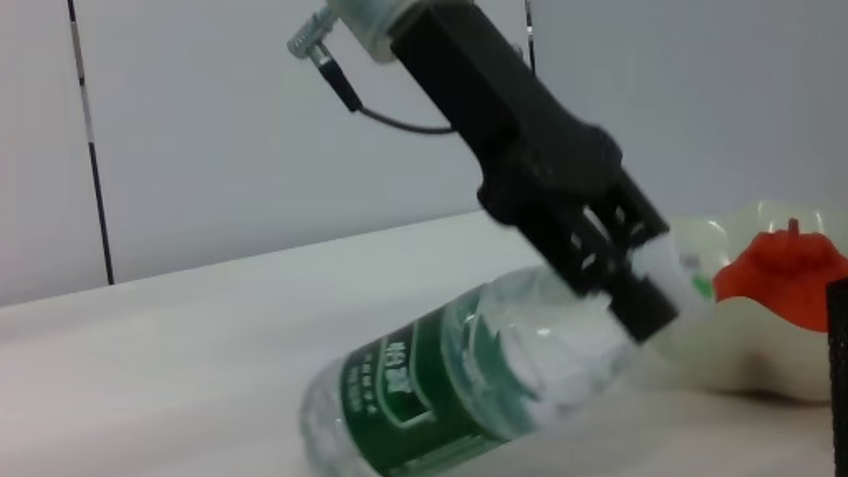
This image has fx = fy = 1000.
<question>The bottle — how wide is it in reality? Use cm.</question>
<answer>5.3</answer>
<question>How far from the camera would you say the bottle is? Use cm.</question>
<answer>35.4</answer>
